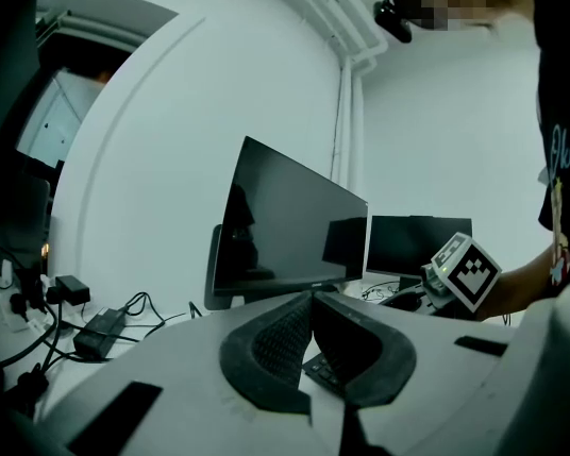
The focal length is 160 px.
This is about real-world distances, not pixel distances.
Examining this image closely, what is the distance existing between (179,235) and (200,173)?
20.4 cm

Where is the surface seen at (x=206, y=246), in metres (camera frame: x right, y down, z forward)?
(-0.253, 0.060, 0.505)

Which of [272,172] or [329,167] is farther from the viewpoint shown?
[329,167]

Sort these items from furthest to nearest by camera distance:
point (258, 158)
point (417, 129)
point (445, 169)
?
1. point (417, 129)
2. point (445, 169)
3. point (258, 158)

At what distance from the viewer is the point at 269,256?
396 millimetres

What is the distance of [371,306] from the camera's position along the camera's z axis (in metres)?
0.08

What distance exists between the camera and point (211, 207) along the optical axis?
513 millimetres

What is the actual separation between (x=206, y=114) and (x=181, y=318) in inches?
24.84

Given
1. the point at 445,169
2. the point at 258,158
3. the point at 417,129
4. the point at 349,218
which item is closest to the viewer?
the point at 258,158

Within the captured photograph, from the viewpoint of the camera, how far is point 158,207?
414 millimetres

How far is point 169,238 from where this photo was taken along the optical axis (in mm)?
436

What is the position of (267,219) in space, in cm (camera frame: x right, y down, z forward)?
(-4.3, -2.0, 39.0)

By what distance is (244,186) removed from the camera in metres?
0.35

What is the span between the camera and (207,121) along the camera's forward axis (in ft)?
1.57

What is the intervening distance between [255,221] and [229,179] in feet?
0.88

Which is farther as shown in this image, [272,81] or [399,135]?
[399,135]

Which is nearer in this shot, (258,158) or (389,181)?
(258,158)

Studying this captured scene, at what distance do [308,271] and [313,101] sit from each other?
975 mm

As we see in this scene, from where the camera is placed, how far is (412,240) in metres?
0.66

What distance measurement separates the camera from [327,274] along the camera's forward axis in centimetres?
52.5

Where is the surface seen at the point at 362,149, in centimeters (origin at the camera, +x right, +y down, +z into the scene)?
(55.8, -58.2, 101.3)

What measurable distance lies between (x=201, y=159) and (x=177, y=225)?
22.3cm

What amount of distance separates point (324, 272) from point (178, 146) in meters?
0.63
